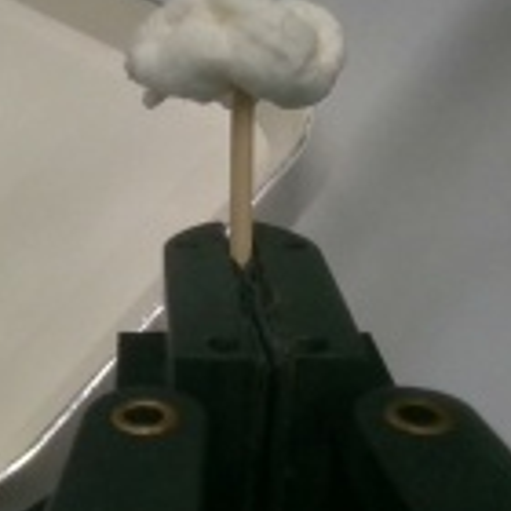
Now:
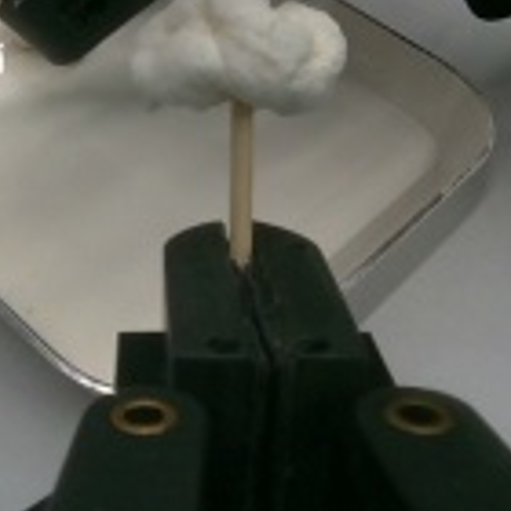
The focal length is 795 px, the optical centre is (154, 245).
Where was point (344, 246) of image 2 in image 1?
hidden
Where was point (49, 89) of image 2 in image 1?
out of view
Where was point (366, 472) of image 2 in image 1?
on the gripper
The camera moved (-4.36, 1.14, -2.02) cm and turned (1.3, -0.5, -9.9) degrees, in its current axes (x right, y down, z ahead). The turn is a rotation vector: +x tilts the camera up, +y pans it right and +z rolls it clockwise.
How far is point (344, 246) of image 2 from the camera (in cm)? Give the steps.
In image 1: hidden, so can't triangulate
Estimated depth ≈ 20.7 cm
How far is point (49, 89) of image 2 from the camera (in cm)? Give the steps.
In image 1: out of view, so can't triangulate
Estimated depth ≈ 23.2 cm
